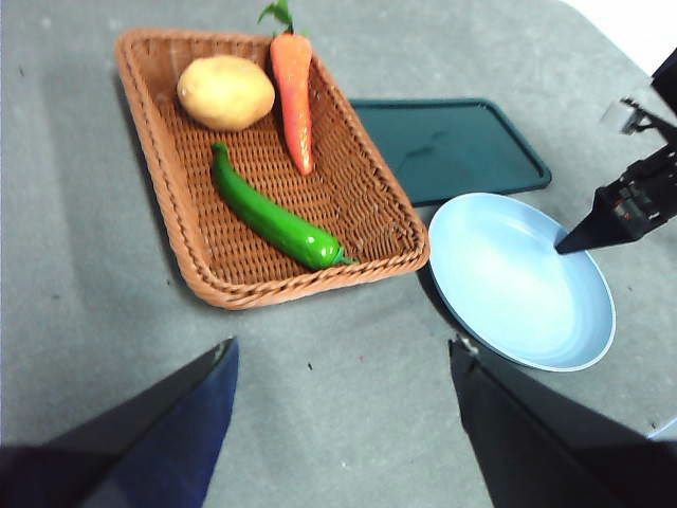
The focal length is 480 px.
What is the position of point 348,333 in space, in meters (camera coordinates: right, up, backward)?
(0.002, -0.063, -0.380)

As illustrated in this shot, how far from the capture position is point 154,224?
379 millimetres

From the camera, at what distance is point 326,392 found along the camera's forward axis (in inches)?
13.61

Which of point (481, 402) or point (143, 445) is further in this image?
point (481, 402)

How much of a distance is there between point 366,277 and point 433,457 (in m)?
0.14

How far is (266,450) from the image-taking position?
1.017ft

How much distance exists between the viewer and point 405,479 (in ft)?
1.08

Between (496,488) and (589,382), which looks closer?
(496,488)

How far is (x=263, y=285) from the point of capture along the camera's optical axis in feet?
1.02

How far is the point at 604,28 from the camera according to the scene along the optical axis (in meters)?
1.04

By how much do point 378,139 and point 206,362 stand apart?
17.95 inches

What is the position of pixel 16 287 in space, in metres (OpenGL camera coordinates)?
(-0.217, -0.022, -0.317)

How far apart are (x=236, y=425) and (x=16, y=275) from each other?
0.18 m

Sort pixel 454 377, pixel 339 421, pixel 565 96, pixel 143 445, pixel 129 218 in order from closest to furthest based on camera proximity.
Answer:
pixel 143 445 < pixel 454 377 < pixel 339 421 < pixel 129 218 < pixel 565 96

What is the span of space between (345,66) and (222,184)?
296 mm

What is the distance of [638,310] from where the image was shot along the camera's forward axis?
1.690 feet

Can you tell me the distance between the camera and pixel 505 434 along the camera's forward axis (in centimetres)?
9.8
